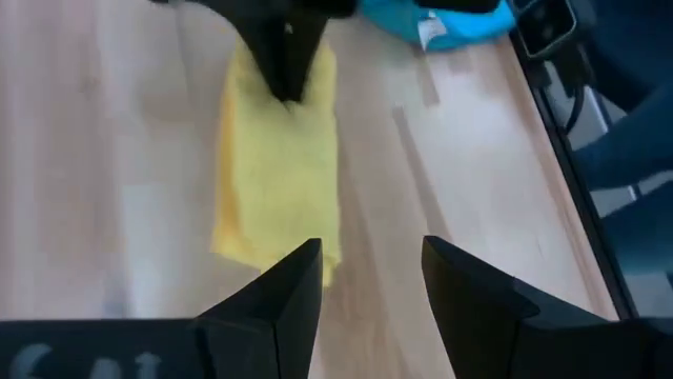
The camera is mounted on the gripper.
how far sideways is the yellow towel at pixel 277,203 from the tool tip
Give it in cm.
4.5 cm left to line up with the yellow towel at pixel 277,203.
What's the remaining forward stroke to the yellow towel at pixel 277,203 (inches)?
Approx. 3.1 in.
